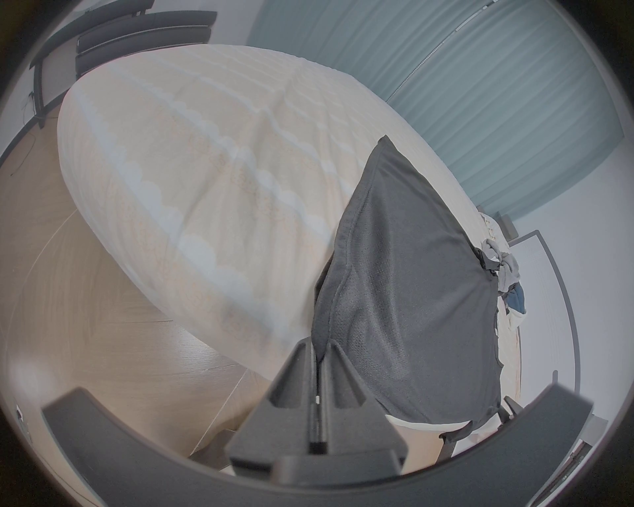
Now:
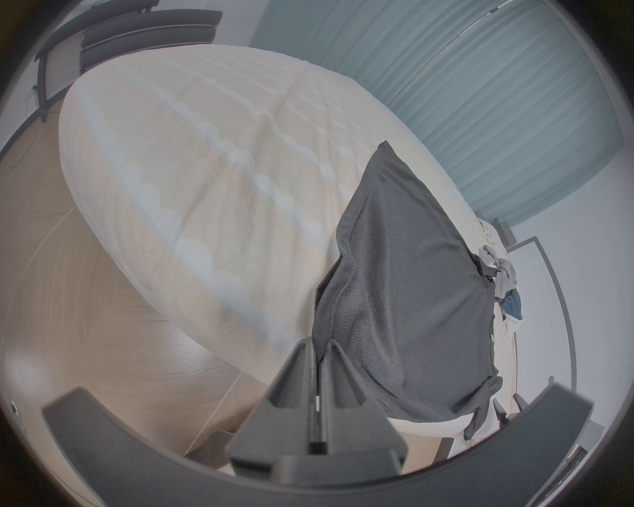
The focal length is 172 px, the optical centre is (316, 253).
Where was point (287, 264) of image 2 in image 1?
[290, 258]
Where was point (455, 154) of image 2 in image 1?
[455, 148]
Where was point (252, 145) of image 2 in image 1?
[252, 141]
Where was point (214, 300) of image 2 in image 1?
[218, 296]
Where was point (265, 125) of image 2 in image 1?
[264, 122]
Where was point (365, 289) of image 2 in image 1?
[369, 282]
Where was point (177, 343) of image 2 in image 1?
[181, 343]
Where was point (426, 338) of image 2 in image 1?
[430, 331]
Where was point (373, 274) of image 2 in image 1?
[377, 268]
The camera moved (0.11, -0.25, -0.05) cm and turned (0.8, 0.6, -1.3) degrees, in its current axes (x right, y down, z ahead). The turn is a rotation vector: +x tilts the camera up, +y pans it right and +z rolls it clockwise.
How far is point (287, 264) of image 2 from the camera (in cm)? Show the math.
In image 1: (290, 258)
Lens distortion: small
Corrected for the turn = (290, 258) rotated by (-0.8, -0.6, 1.3) degrees = (288, 260)
Disparity in y = 260 - 264 = -4 px, too small to triangulate
Depth ≈ 11.2 cm
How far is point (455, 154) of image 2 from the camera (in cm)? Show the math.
In image 1: (455, 148)
Lens distortion: too large to triangulate
Depth ≈ 110.3 cm
